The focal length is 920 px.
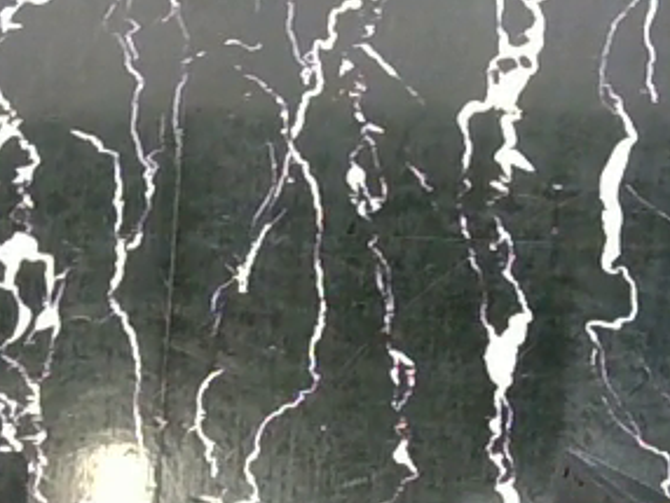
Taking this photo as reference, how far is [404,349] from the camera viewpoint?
338 mm

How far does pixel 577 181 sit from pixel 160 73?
0.533ft

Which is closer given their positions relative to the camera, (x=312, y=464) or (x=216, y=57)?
(x=312, y=464)

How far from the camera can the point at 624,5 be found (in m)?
0.35

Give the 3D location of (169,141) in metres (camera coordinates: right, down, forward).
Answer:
(-0.064, -0.042, 0.358)

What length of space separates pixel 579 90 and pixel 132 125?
0.551 feet

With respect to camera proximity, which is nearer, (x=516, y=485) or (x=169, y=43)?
(x=516, y=485)

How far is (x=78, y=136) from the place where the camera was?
0.36m

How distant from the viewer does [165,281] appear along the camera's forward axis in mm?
350

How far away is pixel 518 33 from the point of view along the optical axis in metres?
0.35

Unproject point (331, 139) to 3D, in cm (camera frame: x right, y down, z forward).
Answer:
(-0.2, -4.1, 35.2)

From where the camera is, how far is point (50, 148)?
0.36 meters

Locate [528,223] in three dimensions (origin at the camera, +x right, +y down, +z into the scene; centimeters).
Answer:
(7.0, -1.0, 34.0)

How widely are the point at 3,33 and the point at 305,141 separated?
0.13 metres

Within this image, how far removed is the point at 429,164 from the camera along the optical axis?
0.35m

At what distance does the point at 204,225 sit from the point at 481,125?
0.11 metres

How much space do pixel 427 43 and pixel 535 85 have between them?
43mm

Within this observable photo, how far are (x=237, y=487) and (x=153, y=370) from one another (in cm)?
5.5

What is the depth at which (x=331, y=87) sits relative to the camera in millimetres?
354

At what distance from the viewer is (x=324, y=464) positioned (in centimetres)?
33.5

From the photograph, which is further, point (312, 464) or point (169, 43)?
point (169, 43)
